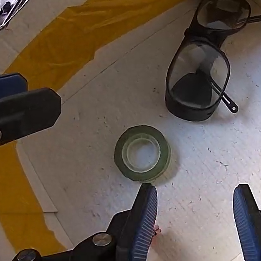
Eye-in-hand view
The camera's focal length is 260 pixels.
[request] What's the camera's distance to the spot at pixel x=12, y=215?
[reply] 0.177 m from the camera.
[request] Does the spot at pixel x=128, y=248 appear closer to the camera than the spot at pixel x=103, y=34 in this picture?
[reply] yes
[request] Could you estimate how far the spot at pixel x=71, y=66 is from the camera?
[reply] About 0.235 m from the camera.
